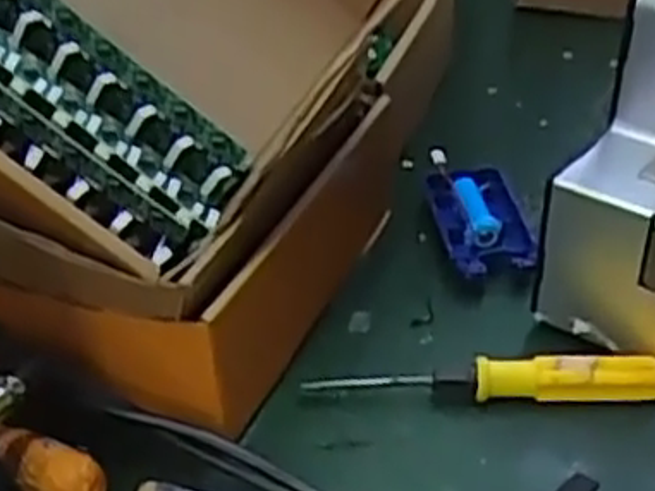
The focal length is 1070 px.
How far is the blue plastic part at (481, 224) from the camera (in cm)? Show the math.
Endpoints: (438, 170), (478, 279)
True size ≈ 6.1 cm
Apparent size = sqrt((478 - 438)^2 + (279 - 170)^2) = 116 px
Depth = focal length * true size / apparent size = 1070 * 6.1 / 116 = 56.3 cm
